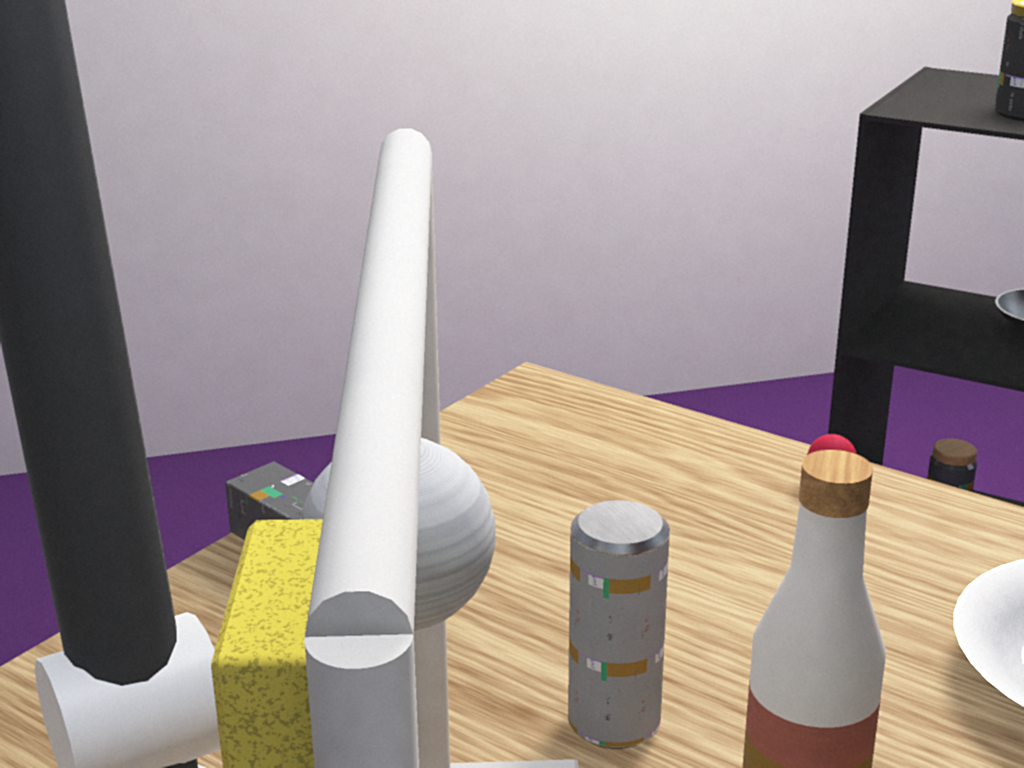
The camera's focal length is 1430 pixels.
The surface at column 148, row 41 lies at roughly 2.7 m from the camera.
The range from the camera to the surface at column 432, row 711 is 0.7 m.
In camera coordinates, the surface at column 982, row 153 has a depth of 3.2 m.
